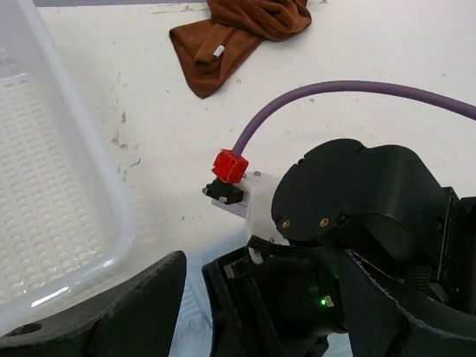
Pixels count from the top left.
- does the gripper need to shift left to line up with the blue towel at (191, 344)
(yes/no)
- Yes.
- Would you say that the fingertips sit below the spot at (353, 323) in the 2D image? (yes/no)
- No.
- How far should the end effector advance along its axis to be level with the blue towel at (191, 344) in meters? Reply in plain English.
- Measured along the approach axis, the fingertips are short of the blue towel at (191, 344) by 0.035m.
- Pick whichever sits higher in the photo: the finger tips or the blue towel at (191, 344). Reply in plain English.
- In the photo, the finger tips appear higher than the blue towel at (191, 344).
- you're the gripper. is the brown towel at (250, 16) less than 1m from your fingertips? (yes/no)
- Yes.
